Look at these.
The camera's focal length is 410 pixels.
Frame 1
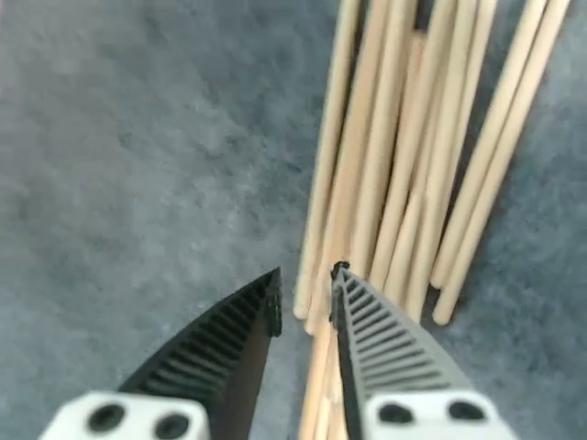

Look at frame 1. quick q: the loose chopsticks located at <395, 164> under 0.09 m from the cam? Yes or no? no
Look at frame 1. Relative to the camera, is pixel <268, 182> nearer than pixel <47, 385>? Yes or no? yes
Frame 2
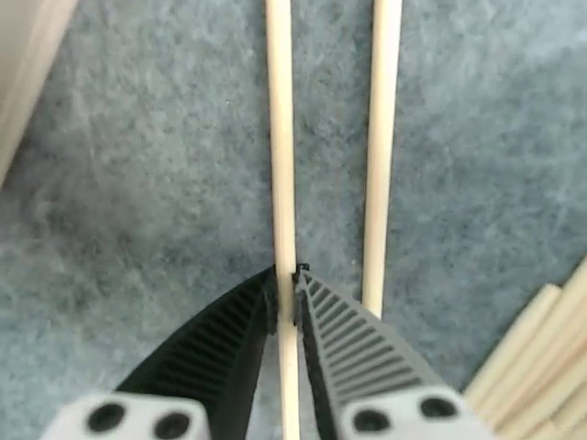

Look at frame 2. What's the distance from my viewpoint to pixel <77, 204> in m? Roughly 0.120 m.
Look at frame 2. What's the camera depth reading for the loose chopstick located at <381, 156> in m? It's 0.103 m away.
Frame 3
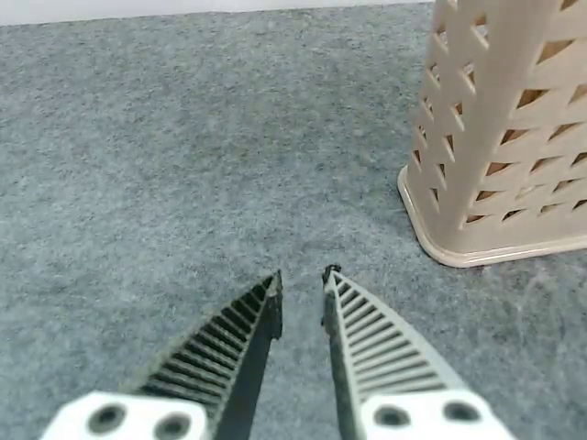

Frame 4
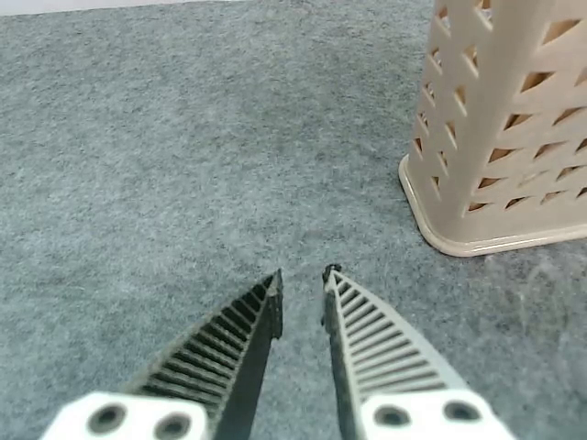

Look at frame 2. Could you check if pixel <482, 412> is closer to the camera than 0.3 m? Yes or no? yes
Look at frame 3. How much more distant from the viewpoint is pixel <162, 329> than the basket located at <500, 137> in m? 0.053 m, approximately.
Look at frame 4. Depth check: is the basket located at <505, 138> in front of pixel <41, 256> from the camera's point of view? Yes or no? yes
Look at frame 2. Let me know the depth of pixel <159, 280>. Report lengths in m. 0.127 m.
